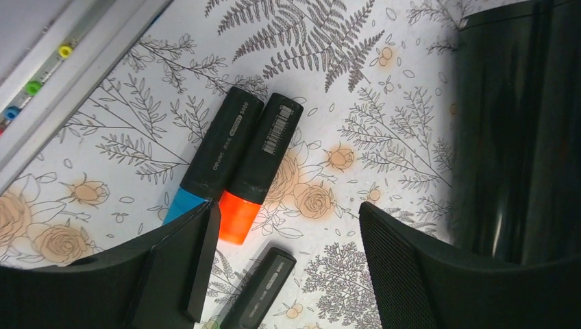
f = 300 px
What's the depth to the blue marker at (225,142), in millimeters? 186 millimeters
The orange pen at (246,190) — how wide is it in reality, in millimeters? 23 millimeters
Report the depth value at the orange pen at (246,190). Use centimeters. 19.4 centimeters
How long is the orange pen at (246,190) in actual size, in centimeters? 10.4 centimeters
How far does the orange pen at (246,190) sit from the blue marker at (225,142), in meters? 0.034 meters
